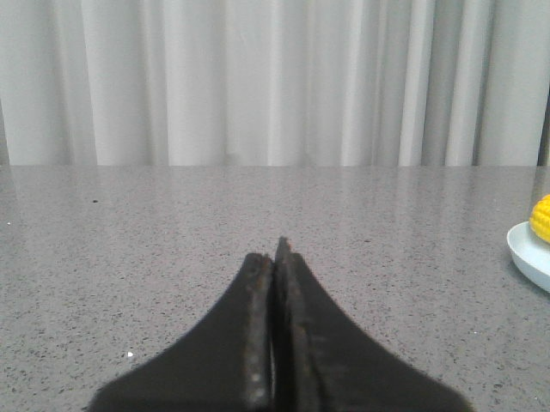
What distance is there between the spot at x=46, y=130 and the spot at x=479, y=154 (cm)?
Answer:
78.2 cm
For this image, determine the depth of the spot at x=479, y=154. In cm, please.
Answer:
78.5 cm
Checking: how far is the spot at x=344, y=92 from my camera right now (cm)?
Answer:
72.8 cm
Range to the spot at x=71, y=348 (cm)?
Answer:
27.0 cm
I'd like to know how much farther the spot at x=46, y=130 is than the spot at x=295, y=376 from where the camera is. In cm, please.
Answer:
67.5 cm
